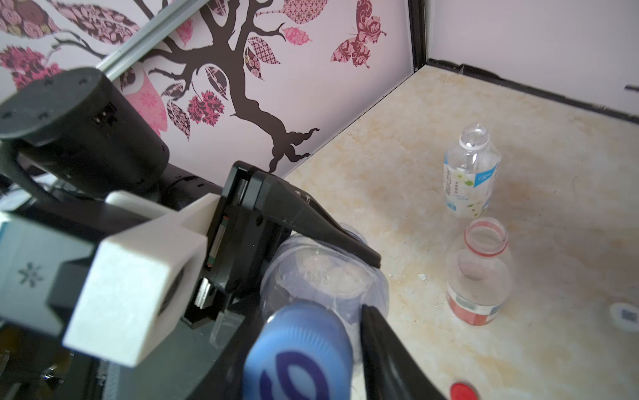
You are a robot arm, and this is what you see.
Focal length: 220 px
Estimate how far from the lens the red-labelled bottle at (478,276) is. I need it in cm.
About 23.0 cm.

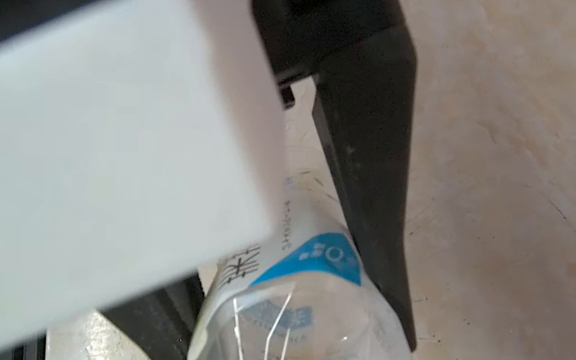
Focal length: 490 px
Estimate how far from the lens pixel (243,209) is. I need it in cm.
About 4.0 cm.

